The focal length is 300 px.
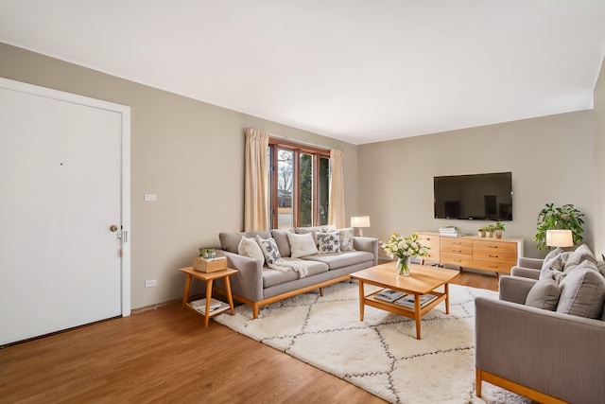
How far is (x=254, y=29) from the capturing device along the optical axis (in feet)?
8.11

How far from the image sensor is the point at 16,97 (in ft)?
9.15

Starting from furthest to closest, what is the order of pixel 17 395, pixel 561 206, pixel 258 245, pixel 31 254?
1. pixel 561 206
2. pixel 258 245
3. pixel 31 254
4. pixel 17 395

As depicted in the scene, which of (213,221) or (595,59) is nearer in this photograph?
(595,59)

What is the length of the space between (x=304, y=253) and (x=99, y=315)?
2640 millimetres

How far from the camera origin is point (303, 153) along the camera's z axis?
606 centimetres

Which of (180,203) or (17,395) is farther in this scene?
(180,203)

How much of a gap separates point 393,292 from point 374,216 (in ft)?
11.9

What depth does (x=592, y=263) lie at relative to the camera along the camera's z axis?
223cm

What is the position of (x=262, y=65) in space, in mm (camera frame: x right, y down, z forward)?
(-417, -1414, 3123)

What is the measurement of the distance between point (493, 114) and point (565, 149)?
3.98ft

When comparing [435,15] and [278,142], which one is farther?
[278,142]

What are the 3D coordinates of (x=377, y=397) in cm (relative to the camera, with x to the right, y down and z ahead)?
(51, 132, 203)

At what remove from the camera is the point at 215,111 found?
434 centimetres

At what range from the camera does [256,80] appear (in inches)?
138

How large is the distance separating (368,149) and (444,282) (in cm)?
436

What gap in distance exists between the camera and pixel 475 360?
200 cm

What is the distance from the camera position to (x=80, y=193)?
10.3 feet

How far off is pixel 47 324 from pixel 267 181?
3270 millimetres

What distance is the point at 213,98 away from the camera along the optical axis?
13.6ft

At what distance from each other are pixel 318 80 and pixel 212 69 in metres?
1.19

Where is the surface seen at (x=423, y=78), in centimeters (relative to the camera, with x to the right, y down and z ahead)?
(138, -141, 343)

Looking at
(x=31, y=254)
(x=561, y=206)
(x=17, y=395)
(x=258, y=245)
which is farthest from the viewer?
(x=561, y=206)
